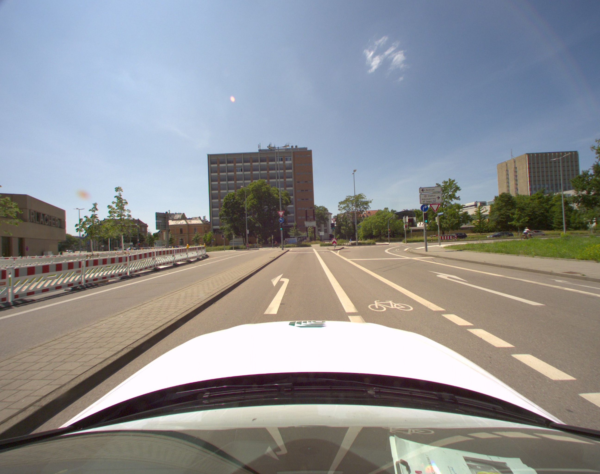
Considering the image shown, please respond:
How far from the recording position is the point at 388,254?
61.8 ft

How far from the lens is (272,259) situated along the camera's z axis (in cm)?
1503

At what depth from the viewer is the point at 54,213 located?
102ft

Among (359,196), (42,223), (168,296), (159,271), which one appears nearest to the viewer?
(168,296)

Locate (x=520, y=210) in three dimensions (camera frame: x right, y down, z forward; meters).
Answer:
(54.75, -6.24, 56.77)

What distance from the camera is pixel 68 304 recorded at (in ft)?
19.6

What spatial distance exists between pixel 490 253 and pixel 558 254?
3519mm

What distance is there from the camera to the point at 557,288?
6.10 m

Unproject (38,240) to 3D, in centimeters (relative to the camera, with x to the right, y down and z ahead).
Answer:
(-3127, 58, 2637)

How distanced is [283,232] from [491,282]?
60.8 meters

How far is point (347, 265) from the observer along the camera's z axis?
1199 centimetres

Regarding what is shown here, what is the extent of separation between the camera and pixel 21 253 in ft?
77.4

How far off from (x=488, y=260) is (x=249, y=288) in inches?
484

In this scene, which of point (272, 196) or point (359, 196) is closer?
point (272, 196)

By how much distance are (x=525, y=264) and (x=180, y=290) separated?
13.6m

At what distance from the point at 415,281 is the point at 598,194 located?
8634 cm

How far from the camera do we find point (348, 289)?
6583mm

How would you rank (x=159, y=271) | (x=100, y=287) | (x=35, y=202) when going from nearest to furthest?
(x=100, y=287) < (x=159, y=271) < (x=35, y=202)

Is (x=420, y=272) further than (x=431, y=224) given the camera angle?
No

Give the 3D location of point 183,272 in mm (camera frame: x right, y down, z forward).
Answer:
(-6186, 1877, 11547)

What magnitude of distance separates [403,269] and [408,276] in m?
1.98

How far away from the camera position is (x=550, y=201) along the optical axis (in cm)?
6525

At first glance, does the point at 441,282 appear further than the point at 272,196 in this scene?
No
